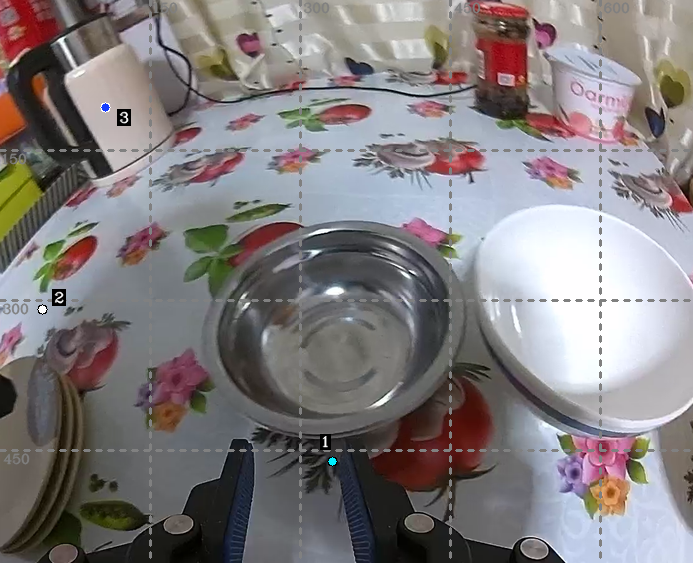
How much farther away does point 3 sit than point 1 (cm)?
22 centimeters

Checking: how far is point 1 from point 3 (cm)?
48 centimeters

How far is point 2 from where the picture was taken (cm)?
30 centimeters

